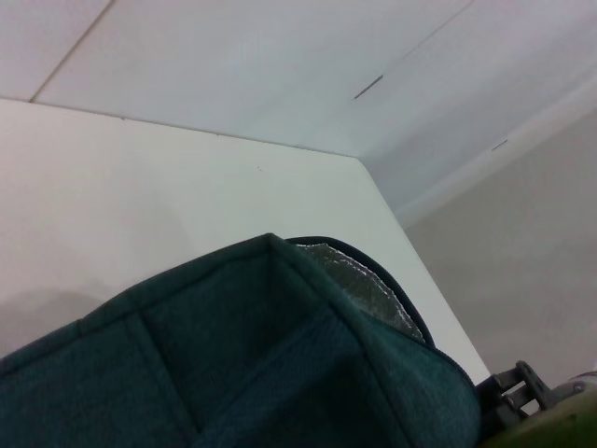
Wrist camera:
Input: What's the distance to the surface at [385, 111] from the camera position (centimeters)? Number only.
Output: 79.2
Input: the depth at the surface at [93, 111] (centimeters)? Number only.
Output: 47.7
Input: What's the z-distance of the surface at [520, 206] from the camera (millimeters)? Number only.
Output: 1498
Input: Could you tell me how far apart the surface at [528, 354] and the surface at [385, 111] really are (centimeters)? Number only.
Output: 102.7
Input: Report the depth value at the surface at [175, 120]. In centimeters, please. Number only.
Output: 55.1
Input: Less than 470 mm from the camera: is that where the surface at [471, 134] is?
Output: no
